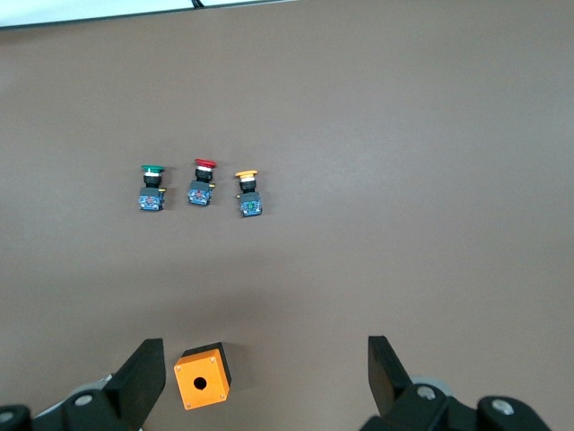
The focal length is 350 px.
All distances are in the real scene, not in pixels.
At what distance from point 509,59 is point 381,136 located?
270mm

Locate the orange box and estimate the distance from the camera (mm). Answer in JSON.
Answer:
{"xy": [201, 374], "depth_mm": 576}

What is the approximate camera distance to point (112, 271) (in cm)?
62.9

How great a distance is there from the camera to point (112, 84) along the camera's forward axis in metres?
0.616

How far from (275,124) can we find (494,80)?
40.4 centimetres

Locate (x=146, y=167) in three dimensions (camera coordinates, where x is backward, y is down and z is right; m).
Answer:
(-0.592, -0.085, -0.244)

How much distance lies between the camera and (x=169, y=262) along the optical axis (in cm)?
63.0

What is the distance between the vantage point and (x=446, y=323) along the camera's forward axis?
0.640 metres

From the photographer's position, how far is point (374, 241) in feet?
2.076

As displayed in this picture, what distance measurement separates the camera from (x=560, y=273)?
0.638m

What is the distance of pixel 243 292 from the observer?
2.080 ft

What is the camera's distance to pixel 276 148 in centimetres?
62.5

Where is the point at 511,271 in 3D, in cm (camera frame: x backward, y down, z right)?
(-63.7, 10.1, 41.2)

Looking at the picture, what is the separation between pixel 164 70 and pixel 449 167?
0.543 m

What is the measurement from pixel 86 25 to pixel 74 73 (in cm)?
8.6
